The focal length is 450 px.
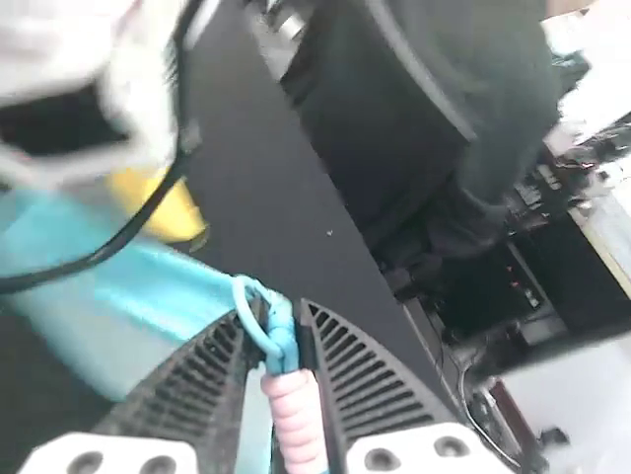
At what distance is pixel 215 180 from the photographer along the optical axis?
46.9 cm

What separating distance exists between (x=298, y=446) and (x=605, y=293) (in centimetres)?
147.3

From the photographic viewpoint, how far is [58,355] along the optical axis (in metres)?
0.30

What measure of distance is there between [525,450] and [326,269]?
4.501 ft

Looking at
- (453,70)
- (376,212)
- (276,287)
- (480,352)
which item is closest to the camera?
(276,287)

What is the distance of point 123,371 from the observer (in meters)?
0.32

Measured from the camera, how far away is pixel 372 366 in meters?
0.10

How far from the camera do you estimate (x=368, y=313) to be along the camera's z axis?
50.2 cm

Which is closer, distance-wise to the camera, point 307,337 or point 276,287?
point 307,337

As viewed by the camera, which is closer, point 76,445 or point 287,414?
point 76,445

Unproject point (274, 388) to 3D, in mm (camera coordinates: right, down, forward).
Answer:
(-11, 47, 134)

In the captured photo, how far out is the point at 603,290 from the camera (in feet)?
4.33

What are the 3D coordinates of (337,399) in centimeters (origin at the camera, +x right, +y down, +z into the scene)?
(0.6, 3.5, 9.3)

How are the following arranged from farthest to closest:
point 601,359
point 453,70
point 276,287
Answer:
point 601,359 → point 453,70 → point 276,287

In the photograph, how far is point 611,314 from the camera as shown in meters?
1.32

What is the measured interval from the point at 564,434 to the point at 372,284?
134.2 centimetres

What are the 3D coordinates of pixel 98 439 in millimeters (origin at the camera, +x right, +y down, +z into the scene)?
(-35, 35, 75)

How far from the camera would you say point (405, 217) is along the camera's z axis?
33.18 inches

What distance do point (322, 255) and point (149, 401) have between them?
42.0cm

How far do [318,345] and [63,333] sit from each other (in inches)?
10.50

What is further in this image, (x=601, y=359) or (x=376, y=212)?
(x=601, y=359)

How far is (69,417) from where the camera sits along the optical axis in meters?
0.29

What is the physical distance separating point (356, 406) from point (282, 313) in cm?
5.1
